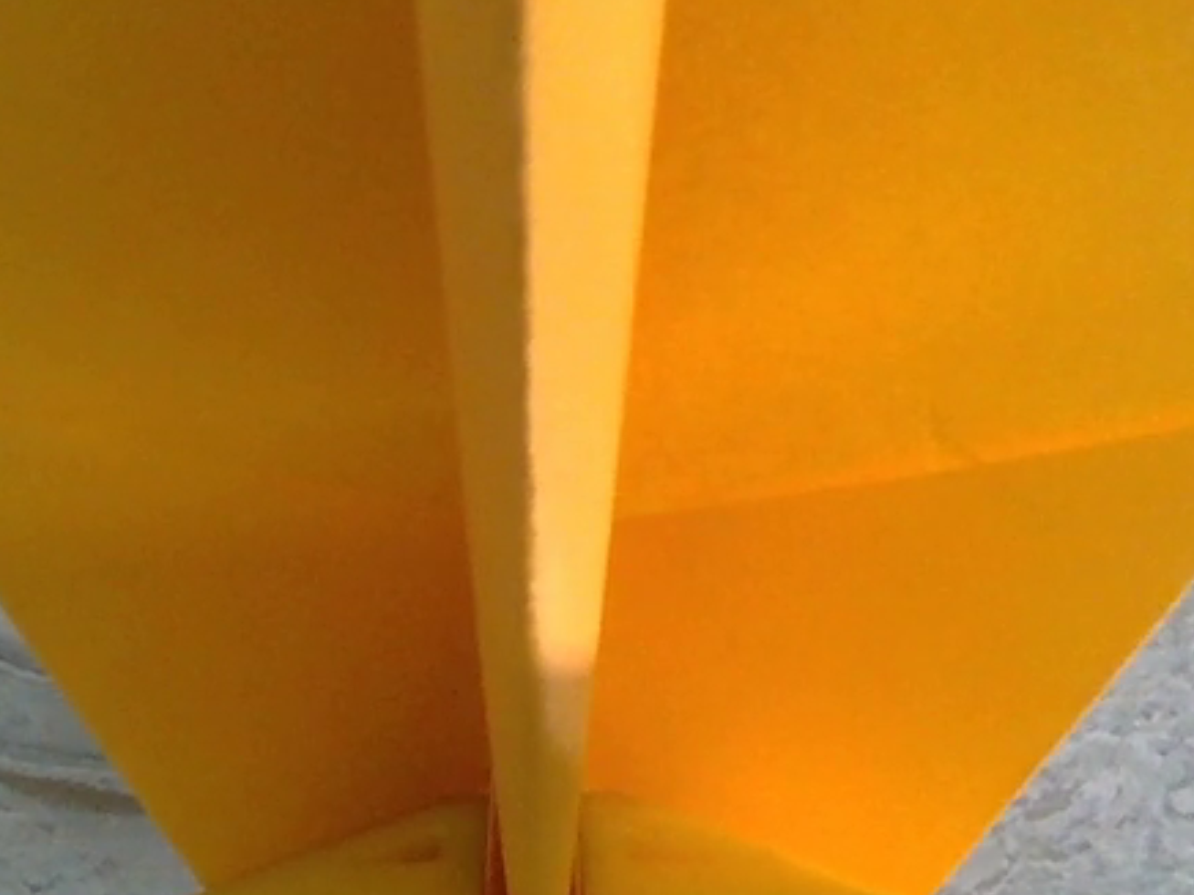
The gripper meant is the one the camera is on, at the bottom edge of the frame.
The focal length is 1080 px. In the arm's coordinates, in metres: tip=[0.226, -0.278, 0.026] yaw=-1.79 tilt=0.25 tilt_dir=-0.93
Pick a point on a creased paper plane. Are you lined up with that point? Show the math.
Creased paper plane: at (173, 340)
Going straight down, the gripper lands at: (507, 775)
Gap right in the picture ~ -0.024 m
Gap up in the picture ~ 0.047 m
Picture right, in the arm's axes = (cos(yaw), sin(yaw)) = (cos(-1.79), sin(-1.79)) = (-0.217, -0.976)
Picture up, in the arm's axes = (-sin(yaw), cos(yaw)) = (0.976, -0.217)
Move = gap right * picture right + gap up * picture up = -0.024 * (-0.217, -0.976) + 0.047 * (0.976, -0.217) = (0.051, 0.013) m
Goal = tip + move = (0.226, -0.278) + (0.051, 0.013) = (0.277, -0.265) m
Distance to move = sqrt(0.051**2 + 0.013**2) = 0.053 m
Lined up (within 0.02 m)? 0.053 >= 0.02, so no
